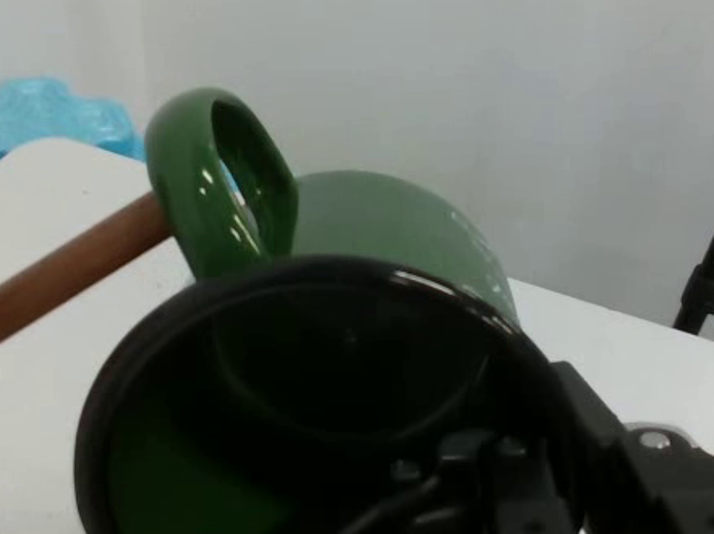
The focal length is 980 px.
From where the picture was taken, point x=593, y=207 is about 104.8 cm away.
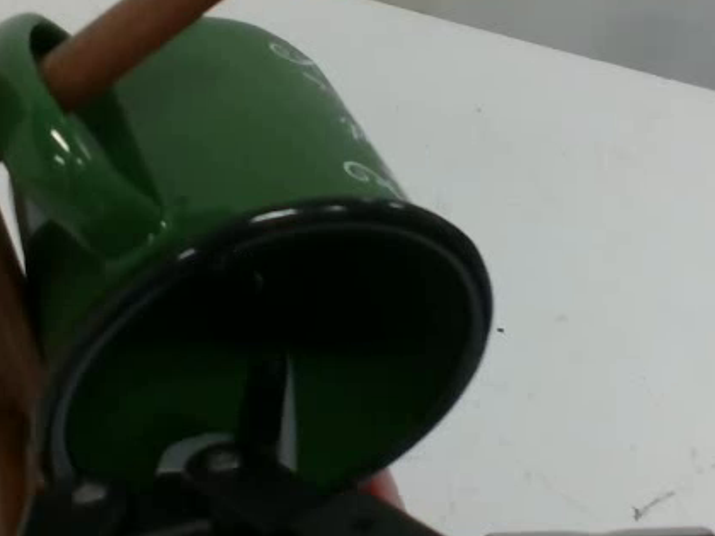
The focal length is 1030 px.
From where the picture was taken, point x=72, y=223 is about 16.4 cm away.
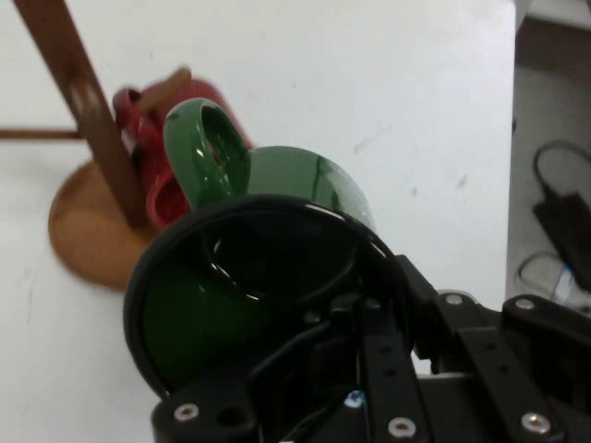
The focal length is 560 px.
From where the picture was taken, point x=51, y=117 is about 54.0 cm away.
